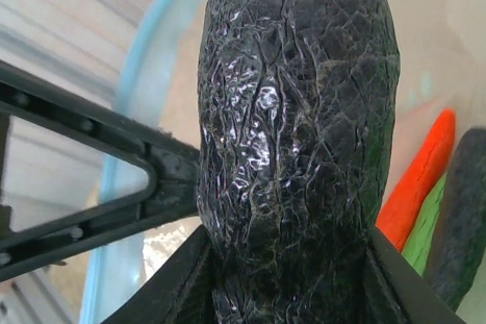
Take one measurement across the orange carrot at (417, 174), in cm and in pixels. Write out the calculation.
Real span ≈ 2.4 cm
Opposite edges: (407, 169), (434, 185)
Apparent span = sqrt((434 - 407)^2 + (185 - 169)^2) = 31 px
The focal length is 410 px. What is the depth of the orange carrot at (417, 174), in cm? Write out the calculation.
Distance from the camera = focal length * real span / apparent span = 410 * 2.4 / 31 = 31.7 cm
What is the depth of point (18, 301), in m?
0.546
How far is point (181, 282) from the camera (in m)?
0.073
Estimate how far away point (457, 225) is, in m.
0.284
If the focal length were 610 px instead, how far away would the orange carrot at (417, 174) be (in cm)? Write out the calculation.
Distance from the camera = focal length * real span / apparent span = 610 * 2.4 / 31 = 47.2 cm
